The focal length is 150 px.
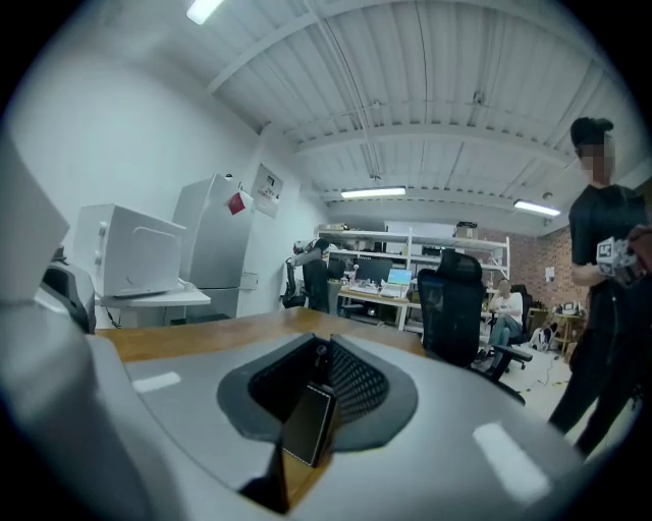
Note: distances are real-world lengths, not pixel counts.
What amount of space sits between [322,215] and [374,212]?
1.289 meters

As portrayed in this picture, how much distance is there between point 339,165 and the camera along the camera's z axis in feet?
8.564

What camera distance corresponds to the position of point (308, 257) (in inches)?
55.99

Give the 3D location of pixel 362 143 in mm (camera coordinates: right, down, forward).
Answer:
(547, -1768, 2017)

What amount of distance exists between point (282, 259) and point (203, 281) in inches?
61.95

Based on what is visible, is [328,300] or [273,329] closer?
[273,329]

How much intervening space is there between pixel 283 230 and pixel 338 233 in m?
1.299

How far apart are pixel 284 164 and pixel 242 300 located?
2.156 metres

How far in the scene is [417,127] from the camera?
1.462m

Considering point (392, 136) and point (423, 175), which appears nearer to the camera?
point (392, 136)

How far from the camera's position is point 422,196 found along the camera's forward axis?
9.348 ft

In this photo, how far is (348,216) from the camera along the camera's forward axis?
389.3 cm

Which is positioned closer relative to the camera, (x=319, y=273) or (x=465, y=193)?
(x=319, y=273)

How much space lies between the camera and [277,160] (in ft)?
6.725

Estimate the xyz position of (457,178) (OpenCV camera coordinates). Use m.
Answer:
(2.500, -1.529, 2.203)

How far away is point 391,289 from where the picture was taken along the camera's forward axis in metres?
2.067

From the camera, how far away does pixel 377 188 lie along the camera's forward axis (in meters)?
2.511

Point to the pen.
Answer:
(321,353)
